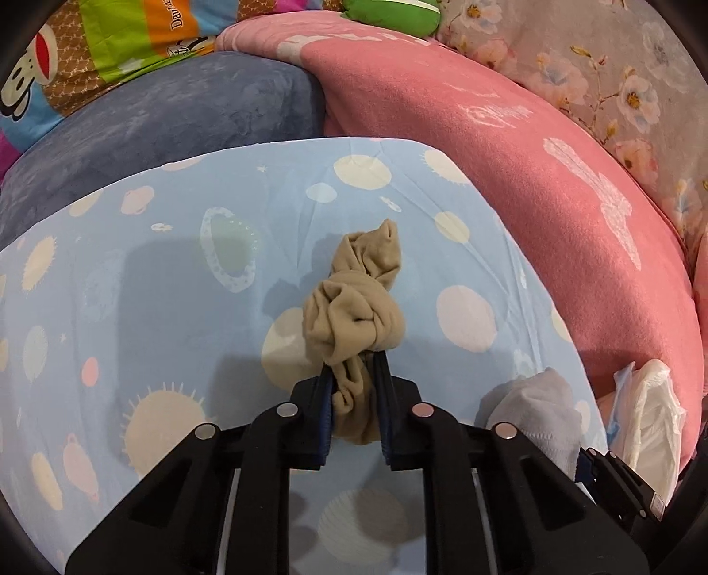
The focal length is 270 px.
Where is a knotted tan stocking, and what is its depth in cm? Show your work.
Location: (350, 316)
Endpoints: (304, 335), (404, 329)
Size in pixels = √((404 − 304)² + (335 − 329)²) = 100 px
Real size ≈ 4.1 cm
Depth = focal length × real size ÷ size in pixels = 270 × 4.1 ÷ 100 = 11.1 cm
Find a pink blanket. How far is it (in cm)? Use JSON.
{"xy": [544, 210], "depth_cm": 24.5}
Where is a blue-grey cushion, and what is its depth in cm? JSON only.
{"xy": [212, 102], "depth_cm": 31.0}
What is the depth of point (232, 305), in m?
0.142
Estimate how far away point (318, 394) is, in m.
0.089
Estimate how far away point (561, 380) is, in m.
0.114
